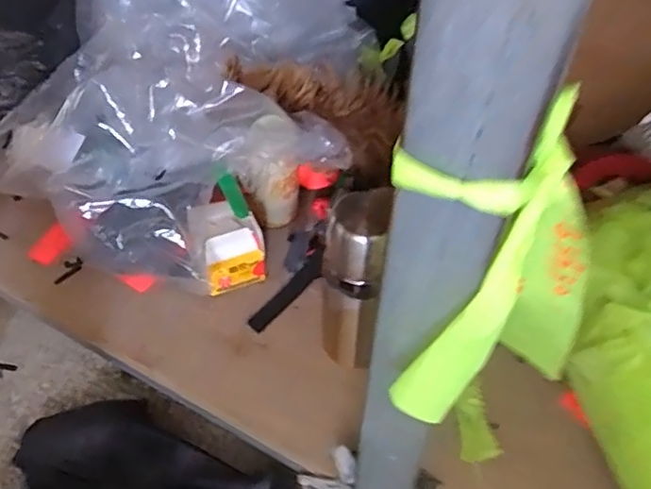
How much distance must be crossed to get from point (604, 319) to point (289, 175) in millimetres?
357

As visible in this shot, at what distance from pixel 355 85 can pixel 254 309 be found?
0.338m

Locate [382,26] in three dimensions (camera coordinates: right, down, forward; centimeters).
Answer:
(7.5, -28.7, 76.4)

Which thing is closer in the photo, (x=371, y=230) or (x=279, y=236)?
(x=371, y=230)

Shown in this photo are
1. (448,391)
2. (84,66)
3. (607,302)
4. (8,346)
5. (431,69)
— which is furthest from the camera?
(8,346)

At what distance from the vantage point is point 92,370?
0.796m

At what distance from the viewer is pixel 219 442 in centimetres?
71.8

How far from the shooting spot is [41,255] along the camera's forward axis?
0.685 metres

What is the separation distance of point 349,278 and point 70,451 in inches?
16.80

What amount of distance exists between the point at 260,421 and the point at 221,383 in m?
0.058

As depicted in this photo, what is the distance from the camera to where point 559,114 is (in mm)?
219

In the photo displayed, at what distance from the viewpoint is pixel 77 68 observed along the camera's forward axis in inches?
25.81

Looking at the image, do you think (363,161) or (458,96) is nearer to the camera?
(458,96)

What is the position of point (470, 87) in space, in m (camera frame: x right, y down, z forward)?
(0.048, -0.052, 0.190)

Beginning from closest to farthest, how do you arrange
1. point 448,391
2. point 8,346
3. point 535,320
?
point 448,391
point 535,320
point 8,346

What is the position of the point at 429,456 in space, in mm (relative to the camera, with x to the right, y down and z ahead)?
(98, 199, 544)

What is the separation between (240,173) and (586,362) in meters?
0.390

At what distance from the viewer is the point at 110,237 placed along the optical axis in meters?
0.578

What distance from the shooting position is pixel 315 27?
2.523 ft

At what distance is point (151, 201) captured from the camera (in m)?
0.575

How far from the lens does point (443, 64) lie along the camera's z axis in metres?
0.189

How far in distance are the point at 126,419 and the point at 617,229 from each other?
1.898 feet

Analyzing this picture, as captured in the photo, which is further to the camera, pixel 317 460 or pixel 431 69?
pixel 317 460
